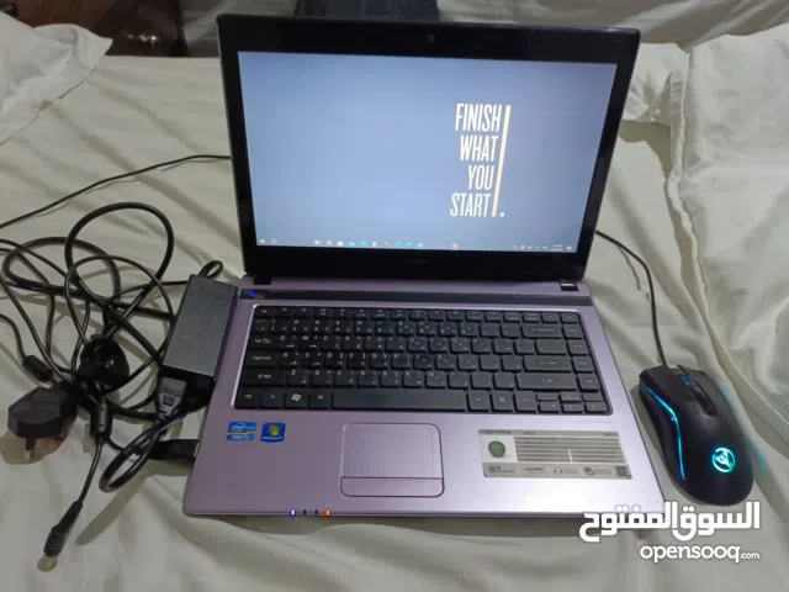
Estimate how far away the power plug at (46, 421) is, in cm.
44.0
